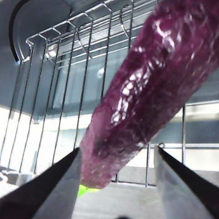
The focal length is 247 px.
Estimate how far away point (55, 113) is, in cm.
33.0
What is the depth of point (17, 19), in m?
0.301
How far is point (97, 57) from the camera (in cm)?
31.7
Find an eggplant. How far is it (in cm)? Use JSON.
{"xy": [170, 67], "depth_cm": 11.1}
